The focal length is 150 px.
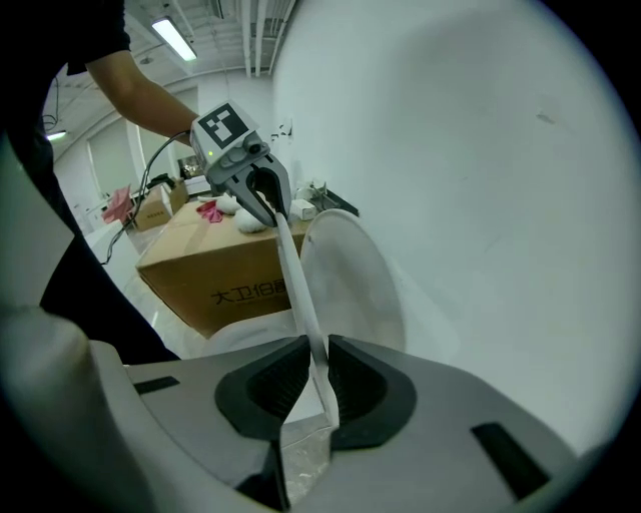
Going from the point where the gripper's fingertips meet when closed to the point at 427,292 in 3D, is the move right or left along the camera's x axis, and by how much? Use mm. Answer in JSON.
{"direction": "right", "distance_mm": 272}

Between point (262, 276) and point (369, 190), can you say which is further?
point (262, 276)

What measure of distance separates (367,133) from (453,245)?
1.362ft

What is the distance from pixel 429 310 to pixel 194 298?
779 millimetres

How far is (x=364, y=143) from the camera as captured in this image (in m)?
0.419

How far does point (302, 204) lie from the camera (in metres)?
0.585

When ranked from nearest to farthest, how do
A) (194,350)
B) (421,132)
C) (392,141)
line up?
(421,132)
(392,141)
(194,350)

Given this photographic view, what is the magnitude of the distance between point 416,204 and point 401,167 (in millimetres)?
104

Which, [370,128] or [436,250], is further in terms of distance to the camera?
[370,128]

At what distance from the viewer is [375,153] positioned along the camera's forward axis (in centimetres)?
39.0

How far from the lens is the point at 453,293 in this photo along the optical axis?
0.260 metres

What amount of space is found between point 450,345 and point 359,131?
68.2 centimetres

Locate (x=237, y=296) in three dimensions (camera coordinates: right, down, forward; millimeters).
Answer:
(-335, 161, 550)

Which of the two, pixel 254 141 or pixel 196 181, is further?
pixel 196 181

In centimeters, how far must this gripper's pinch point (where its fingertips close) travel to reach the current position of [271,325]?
50.5

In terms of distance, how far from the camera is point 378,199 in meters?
0.433

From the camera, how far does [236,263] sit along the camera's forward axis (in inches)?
18.50

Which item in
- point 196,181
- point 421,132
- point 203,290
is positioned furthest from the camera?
point 196,181

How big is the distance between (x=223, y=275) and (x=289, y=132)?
59.33 inches

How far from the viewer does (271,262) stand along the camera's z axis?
0.522m

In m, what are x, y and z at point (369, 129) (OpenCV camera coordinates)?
(0.148, -0.393, 0.378)

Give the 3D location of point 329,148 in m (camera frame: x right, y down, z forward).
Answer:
(0.036, -0.520, 0.642)

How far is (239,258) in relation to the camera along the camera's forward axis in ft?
1.526

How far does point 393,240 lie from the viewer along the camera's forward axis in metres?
0.416

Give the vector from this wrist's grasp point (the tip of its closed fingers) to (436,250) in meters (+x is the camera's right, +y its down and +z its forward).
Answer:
(0.262, -0.064, 0.182)

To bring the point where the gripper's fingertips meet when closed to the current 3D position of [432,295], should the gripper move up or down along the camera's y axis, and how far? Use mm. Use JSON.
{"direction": "down", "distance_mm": 43}

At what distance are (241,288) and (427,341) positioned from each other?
0.641m
